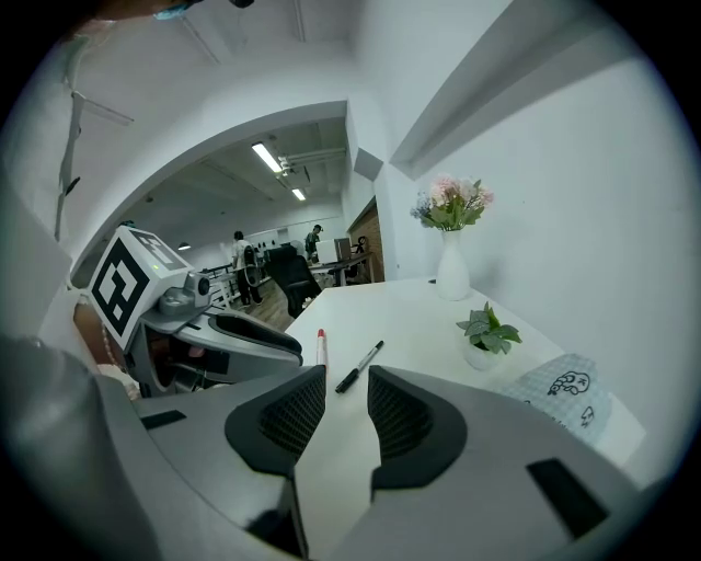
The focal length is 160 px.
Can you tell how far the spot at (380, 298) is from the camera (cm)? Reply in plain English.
The spot at (380, 298) lies at roughly 57 cm from the camera.
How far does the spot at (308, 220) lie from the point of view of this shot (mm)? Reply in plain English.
The camera is separated from the spot at (308, 220) by 4600 mm.
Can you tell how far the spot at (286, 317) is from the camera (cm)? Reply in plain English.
Seen from the camera, the spot at (286, 317) lies at a depth of 251 cm.
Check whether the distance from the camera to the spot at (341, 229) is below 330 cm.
No
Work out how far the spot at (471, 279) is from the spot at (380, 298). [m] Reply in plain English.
The spot at (471, 279) and the spot at (380, 298) are 0.49 m apart.
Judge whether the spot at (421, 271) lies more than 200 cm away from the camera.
No
